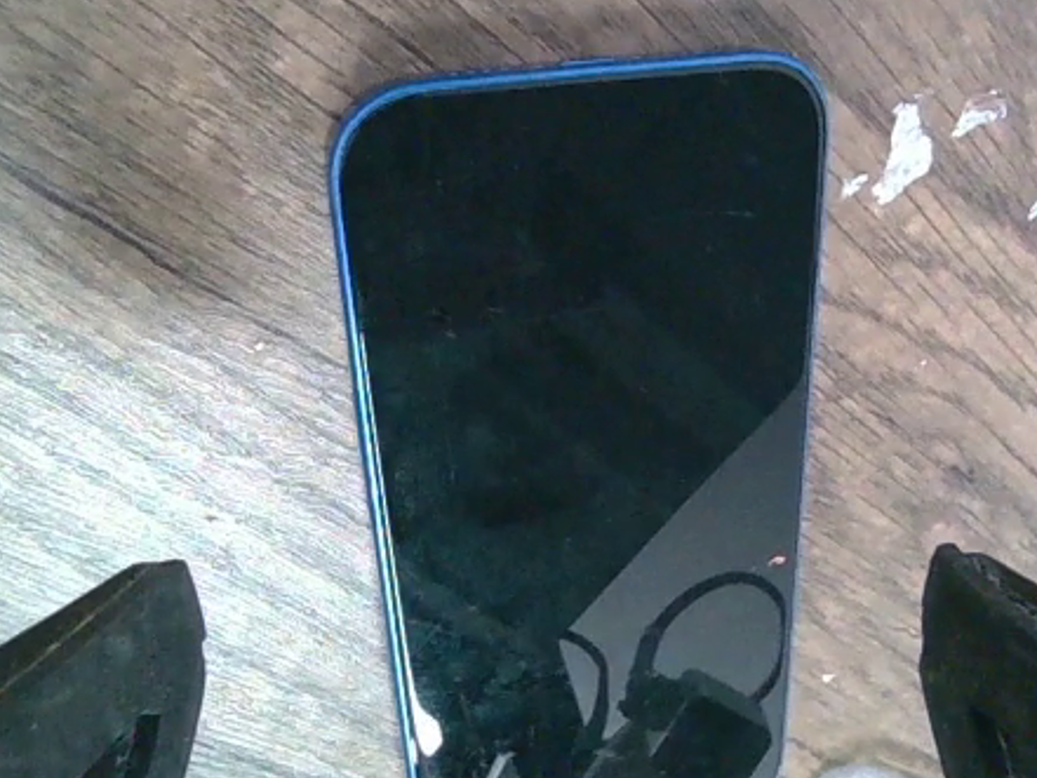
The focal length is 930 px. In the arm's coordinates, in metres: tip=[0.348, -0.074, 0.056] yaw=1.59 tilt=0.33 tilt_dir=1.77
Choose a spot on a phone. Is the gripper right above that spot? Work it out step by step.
Phone: at (581, 386)
Going straight down, the gripper lands at: (468, 421)
Offset right in the image ≈ 0.017 m
Offset up in the image ≈ 0.003 m
Image right, in the arm's axes = (cos(yaw), sin(yaw)) = (cos(1.59), sin(1.59)) = (-0.019, 1.000)
Image up, in the arm's axes = (-sin(yaw), cos(yaw)) = (-1.000, -0.019)
Move = offset right × image right + offset up × image up = 0.017 × (-0.019, 1.000) + 0.003 × (-1.000, -0.019) = (-0.003, 0.017) m
Goal = tip + move = (0.348, -0.074) + (-0.003, 0.017) = (0.345, -0.057) m
Distance to move = √((-0.003)² + 0.017²) = 0.017 m
Lined up (within 0.02 m)? 0.017 < 0.02, so yes
